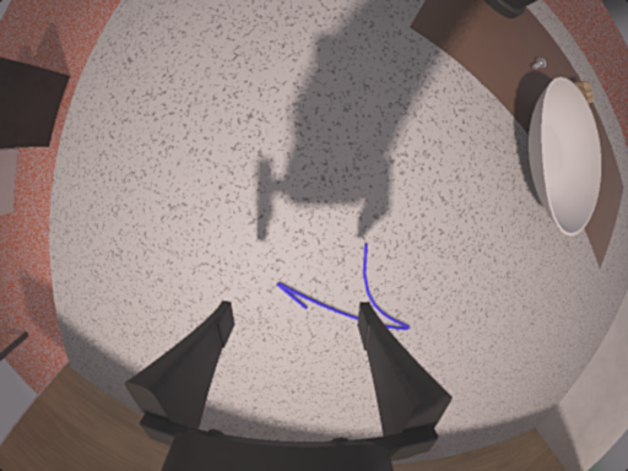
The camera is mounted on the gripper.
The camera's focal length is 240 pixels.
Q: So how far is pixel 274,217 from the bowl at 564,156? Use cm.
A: Around 38.9cm.
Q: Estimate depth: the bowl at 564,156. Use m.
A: 0.192m from the camera.
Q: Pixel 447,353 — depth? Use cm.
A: Approximately 25.9cm.
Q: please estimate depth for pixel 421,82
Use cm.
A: Depth: 17.6cm.
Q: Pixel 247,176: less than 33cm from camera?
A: yes
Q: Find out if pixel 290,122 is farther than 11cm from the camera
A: yes
